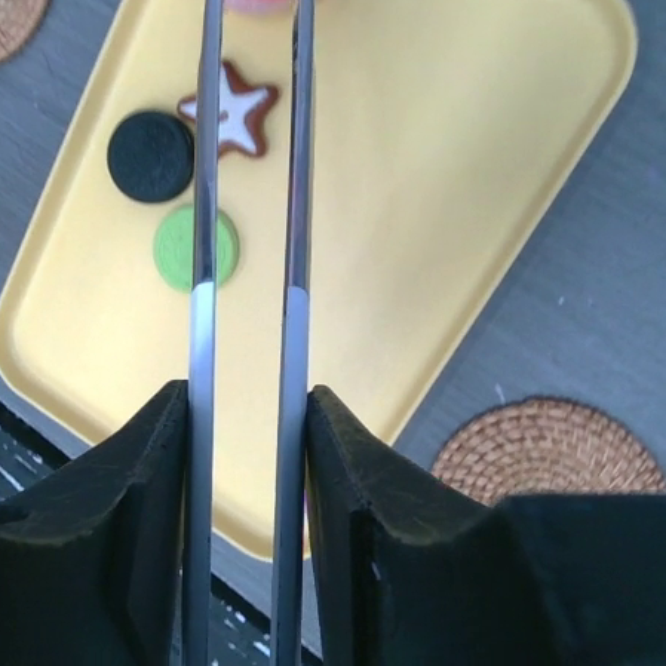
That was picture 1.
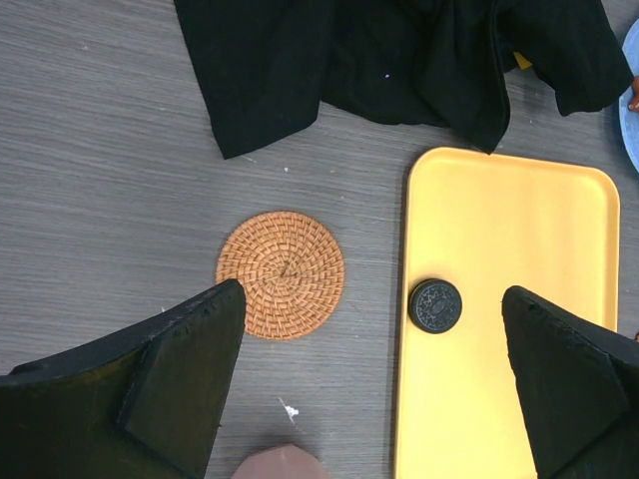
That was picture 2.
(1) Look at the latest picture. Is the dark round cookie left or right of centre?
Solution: Right.
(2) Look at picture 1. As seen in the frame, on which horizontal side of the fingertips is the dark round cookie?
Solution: Left.
